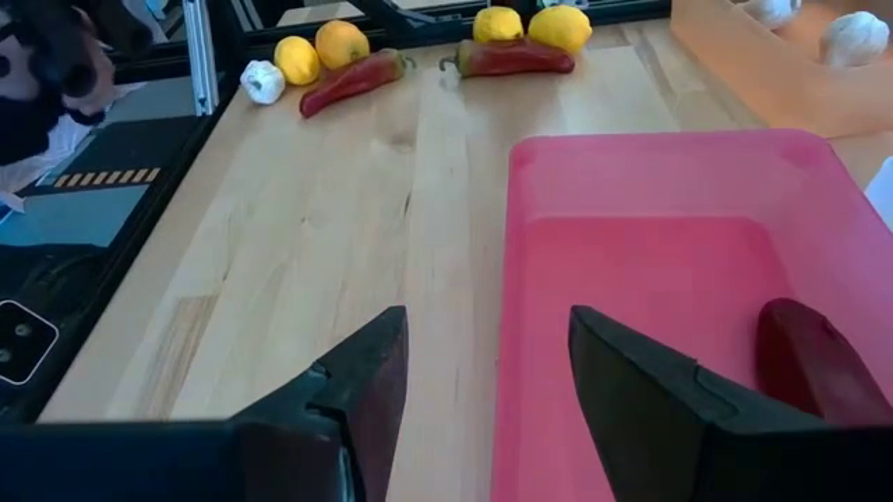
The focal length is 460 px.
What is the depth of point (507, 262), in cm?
27.1
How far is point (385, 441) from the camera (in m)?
0.081
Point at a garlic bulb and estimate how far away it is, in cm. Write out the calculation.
Pixel: (260, 81)
Edge pixels: (246, 66), (278, 98)
Size in pixels = sqrt((278 - 246)^2 + (98 - 66)^2) = 45 px
True size ≈ 4.7 cm
Depth = focal length * true size / size in pixels = 460 * 4.7 / 45 = 48.0 cm
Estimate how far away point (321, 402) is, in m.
0.062
